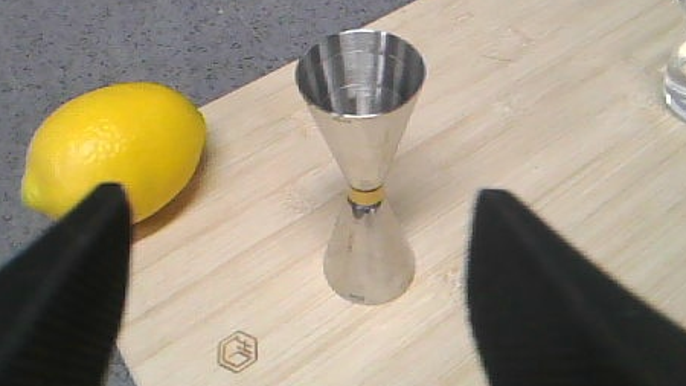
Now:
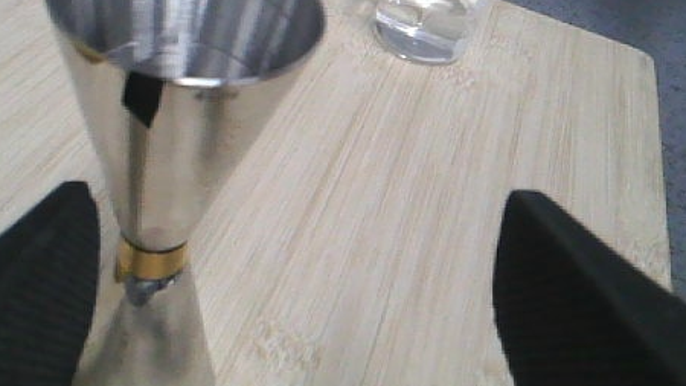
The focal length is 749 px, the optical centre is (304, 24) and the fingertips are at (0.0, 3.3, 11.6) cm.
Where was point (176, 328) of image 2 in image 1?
[378, 235]
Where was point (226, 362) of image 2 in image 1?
[423, 274]
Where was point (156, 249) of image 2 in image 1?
[358, 189]
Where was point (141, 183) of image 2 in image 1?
[343, 157]
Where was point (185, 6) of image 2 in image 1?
[373, 68]
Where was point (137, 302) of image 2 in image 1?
[357, 217]
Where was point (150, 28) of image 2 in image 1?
[356, 78]
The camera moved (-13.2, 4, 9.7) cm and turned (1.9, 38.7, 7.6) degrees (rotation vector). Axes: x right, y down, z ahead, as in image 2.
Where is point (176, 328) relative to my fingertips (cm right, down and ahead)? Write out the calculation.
Same point in image 1: (378, 235)
Lens distortion: small
With the camera's turn undone = (378, 235) rotated by (-1.9, -38.7, -7.6) degrees = (-145, 327)
Shift in x = -145 - 176 = -321 px
Pixels from centre = -145 - 304 = -449 px
Depth = (focal length * move right - pixels from centre * move ahead) / shift = (749 * (-13.2) - (-449) * 9.7) / (-321) = (-9886.8 - (-4355.3)) / (-321) = -5531.5 / (-321) = 17.2 cm
Right of the camera = (x - centre x) * depth / focal length = (176 - 304) * 17.2 / 749 = -2.9 cm
Down from the camera = (y - centre y) * depth / focal length = (328 - 24) * 17.2 / 749 = 7.0 cm
Offset = (right, down, depth) - fingertips = (-2.9, 7.0, 17.2) - (0.0, 3.3, 11.6) = (-2.9, 3.7, 5.6) cm
Between the fingers? no
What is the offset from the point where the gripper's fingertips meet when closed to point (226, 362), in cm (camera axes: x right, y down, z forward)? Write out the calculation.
Same point in image 1: (423, 274)
Lens distortion: small
With the camera's turn undone = (423, 274) rotated by (-1.9, -38.7, -7.6) degrees = (-81, 352)
Shift in x = -81 - 226 = -307 px
Pixels from centre = -81 - 304 = -385 px
Depth = (focal length * move right - pixels from centre * move ahead) / shift = (749 * (-13.2) - (-385) * 9.7) / (-307) = (-9886.8 - (-3734.5)) / (-307) = -6152.3 / (-307) = 20.0 cm
Right of the camera = (x - centre x) * depth / focal length = (226 - 304) * 20.0 / 749 = -2.1 cm
Down from the camera = (y - centre y) * depth / focal length = (362 - 24) * 20.0 / 749 = 9.0 cm
Offset = (right, down, depth) - fingertips = (-2.1, 9.0, 20.0) - (0.0, 3.3, 11.6) = (-2.1, 5.7, 8.4) cm
Between the fingers? no
